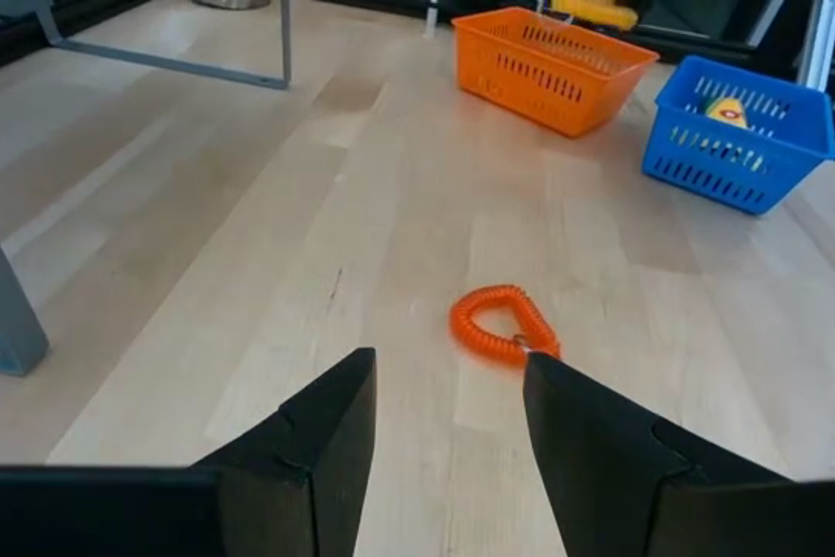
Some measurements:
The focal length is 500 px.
**How far am I from the blue basket near x=730, y=163, measured at the fingertips? I need it in centimetres.**
33.3

**Sideways, where's the orange plastic basket near x=548, y=68 compared to the fingertips? I need it in centimetres. Count right as positive.**
10.8

**Is the gripper going to be short of the orange plastic basket near x=548, y=68 even after moving 80 centimeters in the direction it points?**
no

